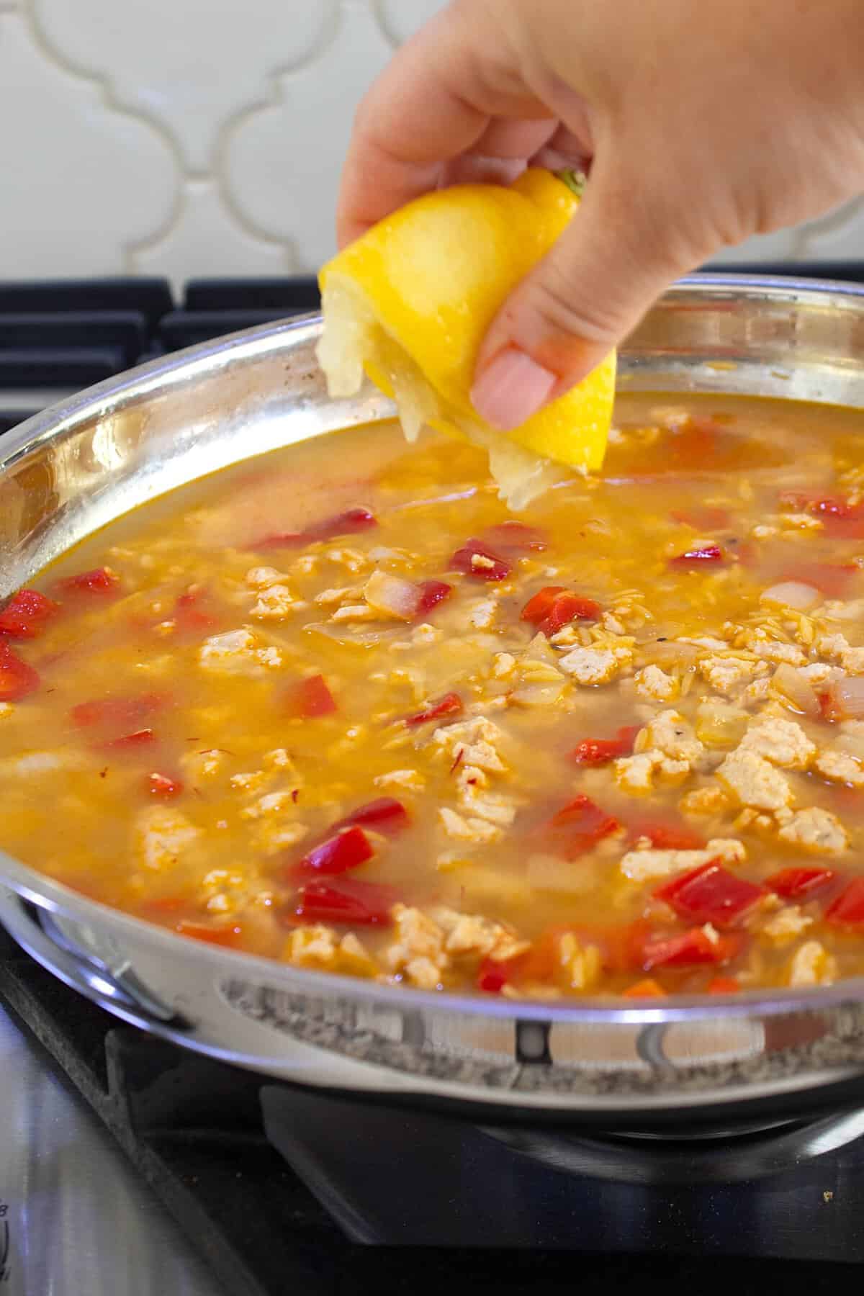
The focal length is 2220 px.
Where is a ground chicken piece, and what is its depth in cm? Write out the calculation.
Location: (679, 860)
Edge pixels: (621, 868), (744, 848)
Apparent size = sqrt((744 - 621)^2 + (868 - 848)^2) = 125 px
Physical size: about 2.5 cm
Distance from the camera = focal length * physical size / apparent size = 2220 * 2.5 / 125 = 44.4 cm
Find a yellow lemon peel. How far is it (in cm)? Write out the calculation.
Location: (447, 320)
Edge pixels: (398, 212), (546, 486)
Apparent size = sqrt((546 - 398)^2 + (486 - 212)^2) = 311 px
Physical size: about 6.5 cm
Distance from the camera = focal length * physical size / apparent size = 2220 * 6.5 / 311 = 46.4 cm
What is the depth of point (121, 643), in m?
0.54
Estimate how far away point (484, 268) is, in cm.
45.5
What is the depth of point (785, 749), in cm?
47.2
